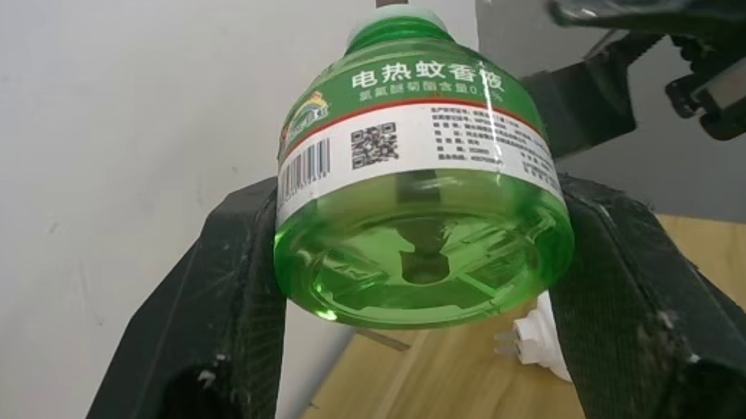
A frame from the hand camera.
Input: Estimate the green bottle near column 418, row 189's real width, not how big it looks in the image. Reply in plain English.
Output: roughly 45 millimeters
